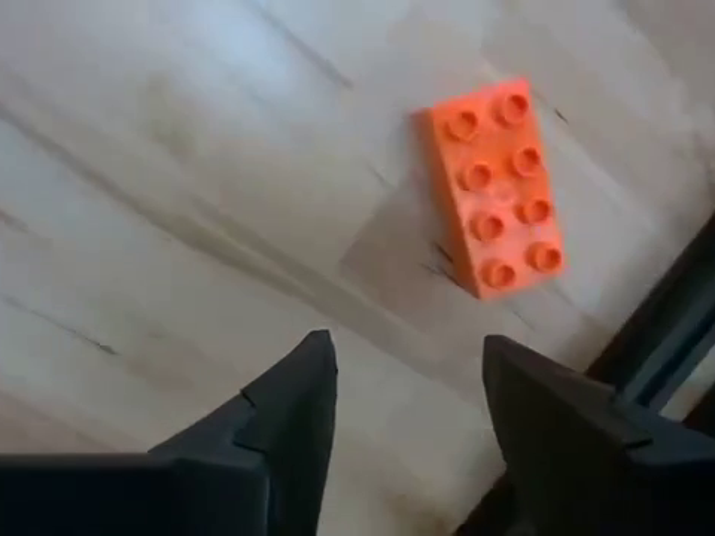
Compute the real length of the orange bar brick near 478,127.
The length of the orange bar brick near 478,127 is about 6.5 centimetres.
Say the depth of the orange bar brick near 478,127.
The estimated depth of the orange bar brick near 478,127 from the camera is 15.0 centimetres.
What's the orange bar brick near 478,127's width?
Measured across, the orange bar brick near 478,127 comes to 3.6 centimetres.
